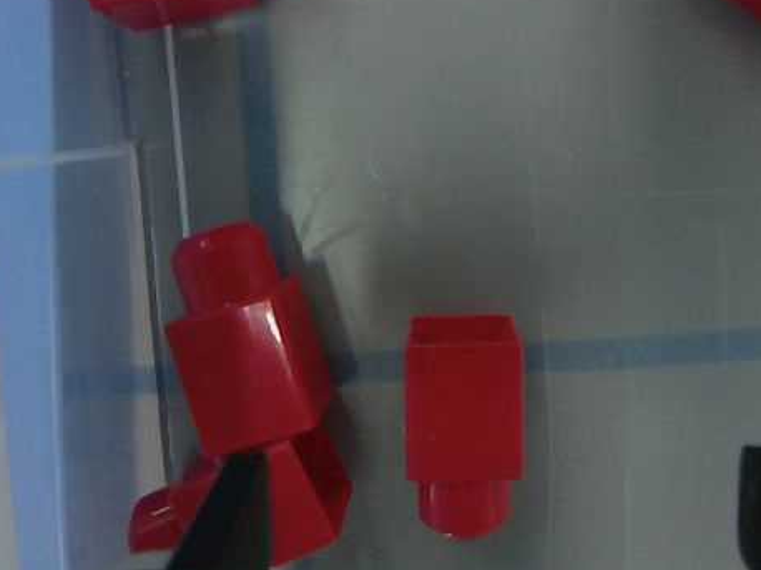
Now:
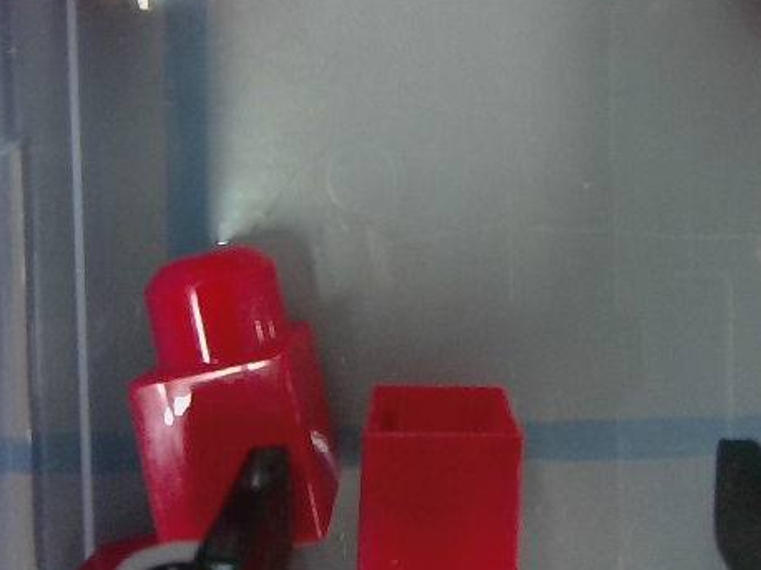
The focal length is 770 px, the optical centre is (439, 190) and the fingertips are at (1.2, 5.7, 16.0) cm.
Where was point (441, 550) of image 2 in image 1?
[469, 427]
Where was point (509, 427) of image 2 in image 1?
[513, 339]
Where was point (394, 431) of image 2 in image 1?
[429, 343]
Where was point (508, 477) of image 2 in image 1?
[513, 373]
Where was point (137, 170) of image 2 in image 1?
[224, 160]
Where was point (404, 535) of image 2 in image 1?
[439, 417]
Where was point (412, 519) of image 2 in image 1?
[445, 405]
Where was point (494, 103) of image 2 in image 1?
[496, 97]
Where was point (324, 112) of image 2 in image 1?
[364, 110]
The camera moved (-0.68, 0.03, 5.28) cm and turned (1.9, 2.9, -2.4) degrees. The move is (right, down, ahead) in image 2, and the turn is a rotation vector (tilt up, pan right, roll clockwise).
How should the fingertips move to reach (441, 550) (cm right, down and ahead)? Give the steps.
Match in image 1: (469, 427)
Lens distortion: small
With the camera's turn undone = (469, 427) rotated by (-1.9, -2.9, 2.4) degrees = (420, 455)
Parallax in y = 455 - 550 = -95 px
Pixels from centre = 455 - 190 = 265 px
Depth = (focal length * move down - pixels from centre * move ahead) / parallax = (770 * 0.03 - 265 * 5.28) / (-95) = (23.1 - 1399.2) / (-95) = -1376.1 / (-95) = 14.5 cm
Right of the camera = (x - centre x) * depth / focal length = (441 - 439) * 14.5 / 770 = 0.0 cm
Down from the camera = (y - centre y) * depth / focal length = (550 - 190) * 14.5 / 770 = 6.8 cm
From the fingertips = (right, down, depth) - fingertips = (0.0, 6.8, 14.5) - (1.2, 5.7, 16.0) = (-1.2, 1.1, -1.5) cm
Between the fingers? yes
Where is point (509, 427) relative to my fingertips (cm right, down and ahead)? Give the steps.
Match in image 1: (513, 339)
Lens distortion: small
With the camera's turn undone = (513, 339) rotated by (-1.9, -2.9, 2.4) degrees = (467, 367)
Parallax in y = 367 - 427 = -60 px
Pixels from centre = 367 - 190 = 177 px
Depth = (focal length * move down - pixels from centre * move ahead) / parallax = (770 * 0.03 - 177 * 5.28) / (-60) = (23.1 - 934.56) / (-60) = -911.46 / (-60) = 15.2 cm
Right of the camera = (x - centre x) * depth / focal length = (509 - 439) * 15.2 / 770 = 1.4 cm
Down from the camera = (y - centre y) * depth / focal length = (427 - 190) * 15.2 / 770 = 4.7 cm
From the fingertips = (right, down, depth) - fingertips = (1.4, 4.7, 15.2) - (1.2, 5.7, 16.0) = (0.2, -1.0, -0.8) cm
Between the fingers? maybe
